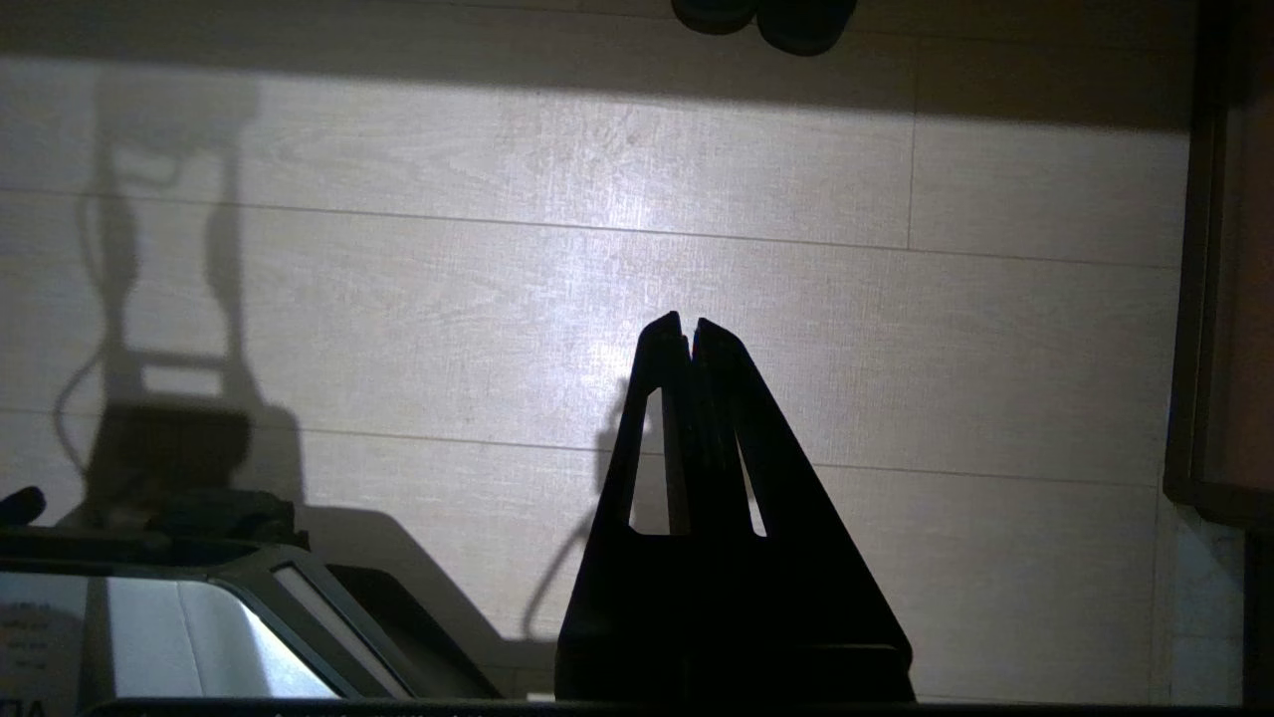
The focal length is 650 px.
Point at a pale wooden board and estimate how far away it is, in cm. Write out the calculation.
Position in the image: (444, 330)
Opposite edges: (127, 308), (1168, 377)
Apparent size = √((1168 - 127)² + (377 - 308)²) = 1043 px
Physical size ≈ 92.5 cm
Distance = focal length · physical size / apparent size = 650 · 92.5 / 1043 = 57.6 cm
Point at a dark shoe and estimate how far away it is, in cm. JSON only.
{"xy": [811, 31], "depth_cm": 55.4}
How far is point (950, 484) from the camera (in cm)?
56.0
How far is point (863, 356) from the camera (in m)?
0.56
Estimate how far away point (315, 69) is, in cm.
57.1
